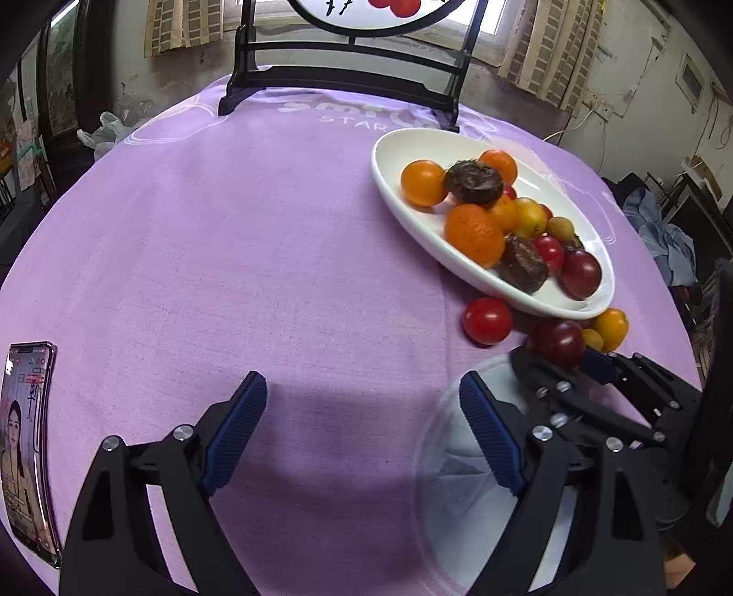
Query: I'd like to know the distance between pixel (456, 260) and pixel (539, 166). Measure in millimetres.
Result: 358
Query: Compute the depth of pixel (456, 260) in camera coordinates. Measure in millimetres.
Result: 149
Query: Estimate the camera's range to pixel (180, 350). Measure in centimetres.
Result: 12.7
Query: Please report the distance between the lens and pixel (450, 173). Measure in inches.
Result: 7.0
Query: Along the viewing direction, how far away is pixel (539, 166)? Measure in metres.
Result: 0.346
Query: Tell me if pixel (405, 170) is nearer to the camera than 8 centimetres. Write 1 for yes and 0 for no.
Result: 0
